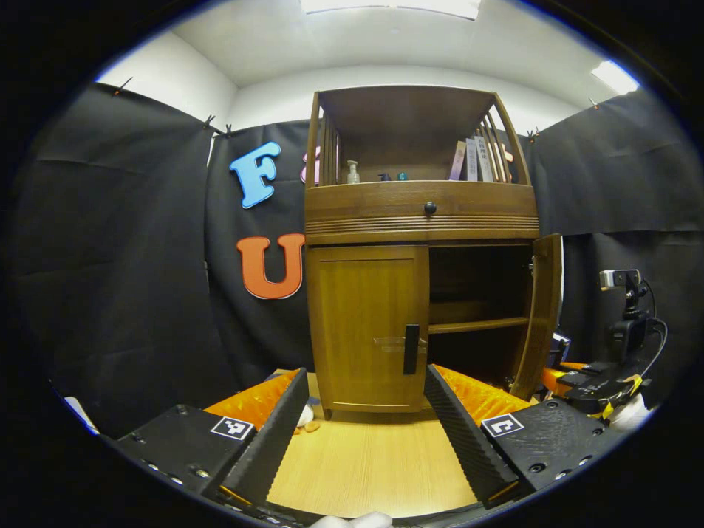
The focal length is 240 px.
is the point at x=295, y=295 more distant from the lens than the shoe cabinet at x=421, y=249 Yes.
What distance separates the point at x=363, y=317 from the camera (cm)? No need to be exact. Its depth is about 49 centimeters.
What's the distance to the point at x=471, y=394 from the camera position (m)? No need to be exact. Estimated at 0.10 meters.
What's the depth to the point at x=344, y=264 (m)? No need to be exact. Roughly 0.49 meters.
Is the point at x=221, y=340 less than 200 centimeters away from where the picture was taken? Yes.
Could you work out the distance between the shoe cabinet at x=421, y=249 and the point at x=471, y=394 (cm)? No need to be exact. They're about 39 centimeters apart.
